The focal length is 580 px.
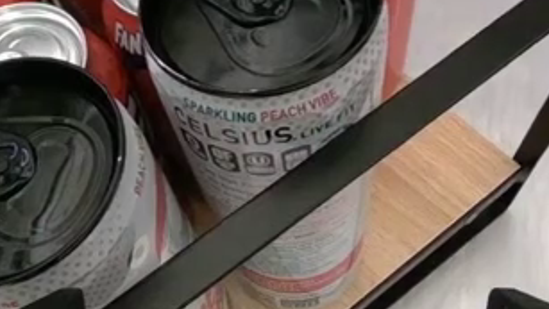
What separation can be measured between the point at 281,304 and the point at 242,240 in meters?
0.12

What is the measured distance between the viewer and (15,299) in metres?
0.10

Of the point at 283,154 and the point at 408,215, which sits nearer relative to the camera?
the point at 283,154

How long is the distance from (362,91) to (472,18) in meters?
0.28

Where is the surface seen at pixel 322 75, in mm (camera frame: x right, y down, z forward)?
(9, -16, 120)

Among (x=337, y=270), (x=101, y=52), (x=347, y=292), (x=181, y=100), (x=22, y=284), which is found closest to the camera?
(x=22, y=284)

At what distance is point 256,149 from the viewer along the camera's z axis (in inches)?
5.16

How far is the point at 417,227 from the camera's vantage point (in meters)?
0.26

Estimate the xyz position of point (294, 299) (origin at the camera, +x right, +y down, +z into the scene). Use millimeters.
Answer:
(7, 58, 228)

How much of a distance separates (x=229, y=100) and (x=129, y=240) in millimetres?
36

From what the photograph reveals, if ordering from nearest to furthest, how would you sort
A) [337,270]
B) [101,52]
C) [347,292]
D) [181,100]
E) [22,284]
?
1. [22,284]
2. [181,100]
3. [101,52]
4. [337,270]
5. [347,292]

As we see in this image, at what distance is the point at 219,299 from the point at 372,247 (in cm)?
9.4

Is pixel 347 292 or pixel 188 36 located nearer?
pixel 188 36

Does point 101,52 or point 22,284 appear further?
point 101,52

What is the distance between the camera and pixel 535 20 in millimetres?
146

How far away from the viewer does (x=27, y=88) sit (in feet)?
0.41

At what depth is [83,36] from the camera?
0.17 meters

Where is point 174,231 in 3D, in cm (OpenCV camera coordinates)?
(-2.5, 1.9, 14.1)

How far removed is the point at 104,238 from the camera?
0.11m

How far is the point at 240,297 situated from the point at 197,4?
0.15 m

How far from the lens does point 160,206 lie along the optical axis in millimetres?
132

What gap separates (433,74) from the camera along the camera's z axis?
14.1 centimetres

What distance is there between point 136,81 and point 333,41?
8.9 centimetres
